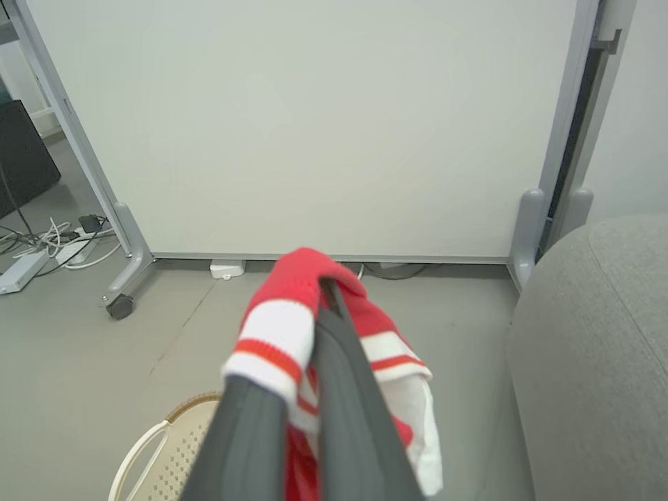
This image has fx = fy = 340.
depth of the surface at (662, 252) 330 mm
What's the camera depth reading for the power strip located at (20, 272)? 1020 mm
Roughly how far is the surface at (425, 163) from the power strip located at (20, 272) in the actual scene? 1290 mm
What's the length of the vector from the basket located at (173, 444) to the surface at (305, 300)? 498 mm
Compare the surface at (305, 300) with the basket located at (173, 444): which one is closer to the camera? the surface at (305, 300)
